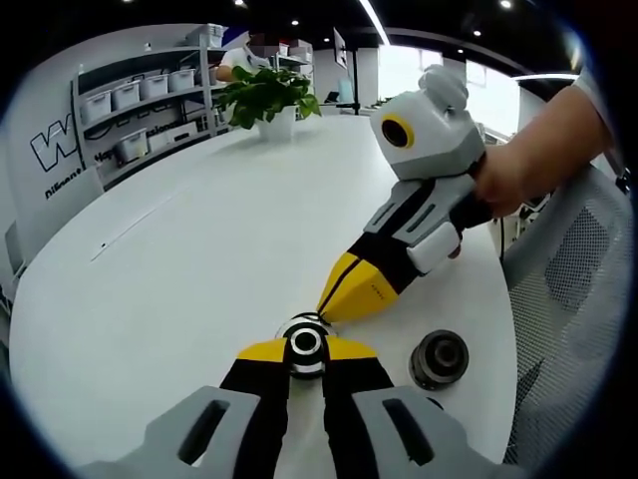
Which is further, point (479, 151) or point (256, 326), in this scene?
point (256, 326)

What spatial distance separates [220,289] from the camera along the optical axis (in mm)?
180

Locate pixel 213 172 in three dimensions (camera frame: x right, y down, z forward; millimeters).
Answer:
(-250, -174, 456)

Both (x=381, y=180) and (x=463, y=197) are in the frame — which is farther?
(x=381, y=180)

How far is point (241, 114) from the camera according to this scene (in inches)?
23.13

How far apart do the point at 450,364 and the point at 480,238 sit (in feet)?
0.698

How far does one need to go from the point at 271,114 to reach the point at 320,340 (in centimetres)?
68.9

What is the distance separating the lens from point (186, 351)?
12.9 centimetres

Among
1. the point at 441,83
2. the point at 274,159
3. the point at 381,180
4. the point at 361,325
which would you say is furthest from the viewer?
the point at 274,159

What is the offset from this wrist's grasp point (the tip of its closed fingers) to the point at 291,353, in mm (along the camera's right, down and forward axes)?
(-18, 10, 2)

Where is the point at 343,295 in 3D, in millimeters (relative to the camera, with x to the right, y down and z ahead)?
(16, 31, 122)

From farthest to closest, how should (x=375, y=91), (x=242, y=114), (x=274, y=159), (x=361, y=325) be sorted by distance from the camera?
(x=375, y=91) > (x=242, y=114) > (x=274, y=159) > (x=361, y=325)

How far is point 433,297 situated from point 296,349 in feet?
0.418

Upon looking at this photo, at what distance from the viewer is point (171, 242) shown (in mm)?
239

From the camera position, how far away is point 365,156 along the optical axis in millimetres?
494

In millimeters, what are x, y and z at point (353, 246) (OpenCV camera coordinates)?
(28, 3, 157)

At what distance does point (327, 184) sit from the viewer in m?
0.354

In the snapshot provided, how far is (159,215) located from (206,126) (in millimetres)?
2540

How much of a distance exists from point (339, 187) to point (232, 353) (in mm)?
293

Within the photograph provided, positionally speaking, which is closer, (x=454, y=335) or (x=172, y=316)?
(x=454, y=335)

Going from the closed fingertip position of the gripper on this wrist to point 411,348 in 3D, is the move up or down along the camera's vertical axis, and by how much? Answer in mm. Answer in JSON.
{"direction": "down", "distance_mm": 20}

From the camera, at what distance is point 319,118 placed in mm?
1314

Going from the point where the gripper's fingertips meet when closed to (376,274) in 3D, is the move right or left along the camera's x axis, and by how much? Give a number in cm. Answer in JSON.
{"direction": "right", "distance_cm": 3.0}

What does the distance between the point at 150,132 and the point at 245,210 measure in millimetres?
2634

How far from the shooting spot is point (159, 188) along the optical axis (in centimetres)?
42.2

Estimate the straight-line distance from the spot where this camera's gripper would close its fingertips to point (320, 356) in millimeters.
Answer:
13

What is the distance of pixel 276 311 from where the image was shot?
16.3 cm
